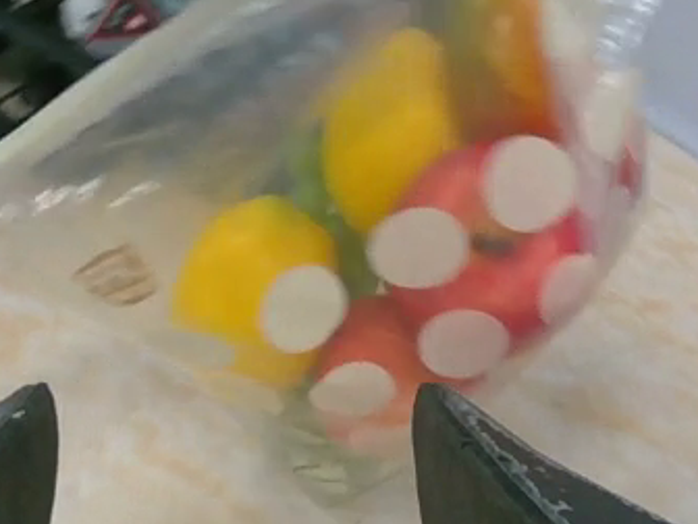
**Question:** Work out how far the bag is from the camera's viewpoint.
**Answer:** The depth is 26.8 cm.

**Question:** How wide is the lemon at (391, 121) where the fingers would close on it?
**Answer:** Around 4.7 cm across.

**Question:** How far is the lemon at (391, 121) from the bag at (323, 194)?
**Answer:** Around 2.9 cm, point to point.

